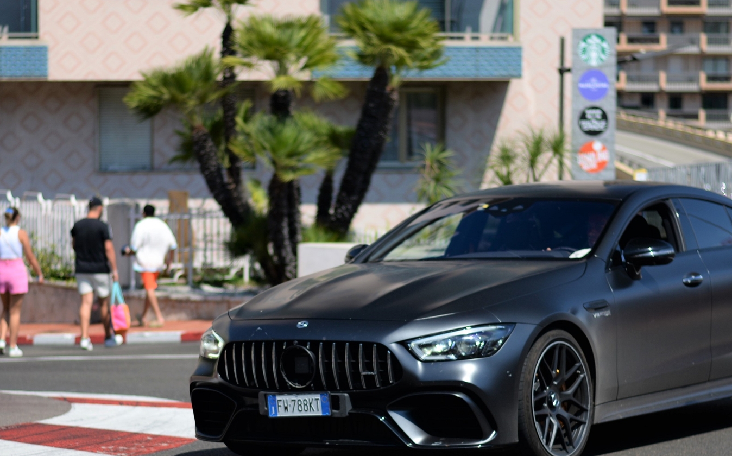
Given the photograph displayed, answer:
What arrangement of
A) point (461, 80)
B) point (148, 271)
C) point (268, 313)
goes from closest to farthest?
1. point (268, 313)
2. point (148, 271)
3. point (461, 80)

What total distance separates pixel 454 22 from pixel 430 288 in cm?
2162

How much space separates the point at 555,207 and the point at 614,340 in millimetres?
1084

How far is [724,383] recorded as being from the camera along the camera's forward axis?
917 centimetres

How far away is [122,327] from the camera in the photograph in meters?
19.5

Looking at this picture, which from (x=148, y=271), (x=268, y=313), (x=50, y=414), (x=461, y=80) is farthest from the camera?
(x=461, y=80)

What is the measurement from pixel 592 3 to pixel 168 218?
10342 mm

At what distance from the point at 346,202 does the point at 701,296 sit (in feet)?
46.6

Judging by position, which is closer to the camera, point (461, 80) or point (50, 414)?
point (50, 414)

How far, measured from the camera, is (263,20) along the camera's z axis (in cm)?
2203

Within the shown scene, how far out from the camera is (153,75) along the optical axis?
22.5m

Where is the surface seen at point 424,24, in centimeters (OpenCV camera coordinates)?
(85, -296, 2195)

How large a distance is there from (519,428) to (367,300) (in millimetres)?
1027

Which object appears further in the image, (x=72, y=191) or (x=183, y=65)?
(x=72, y=191)

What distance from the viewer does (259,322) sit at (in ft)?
25.9

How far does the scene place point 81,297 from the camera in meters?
19.3

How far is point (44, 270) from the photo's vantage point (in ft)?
84.1

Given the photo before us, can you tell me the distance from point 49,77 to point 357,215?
6.31 metres

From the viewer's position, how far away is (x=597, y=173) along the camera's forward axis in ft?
76.9

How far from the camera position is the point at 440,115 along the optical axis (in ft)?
98.7

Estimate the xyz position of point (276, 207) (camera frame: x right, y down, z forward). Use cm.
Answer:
(-130, -31, 2229)

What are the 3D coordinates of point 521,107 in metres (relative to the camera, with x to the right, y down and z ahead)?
(3.11, -2.42, 30.11)

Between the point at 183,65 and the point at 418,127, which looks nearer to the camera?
the point at 183,65
